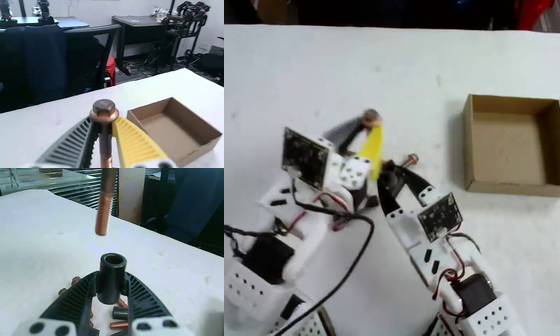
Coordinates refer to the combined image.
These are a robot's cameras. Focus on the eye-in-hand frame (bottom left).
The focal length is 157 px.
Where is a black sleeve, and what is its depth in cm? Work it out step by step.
Location: (112, 276)
Edges: (105, 304), (116, 253)
Apparent size = √((116 - 105)² + (304 - 253)²) = 52 px
True size ≈ 4.2 cm
Distance = focal length × true size / apparent size = 157 × 4.2 / 52 = 12.7 cm
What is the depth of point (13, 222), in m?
0.434
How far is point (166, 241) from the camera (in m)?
0.419
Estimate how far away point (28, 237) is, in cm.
38.1
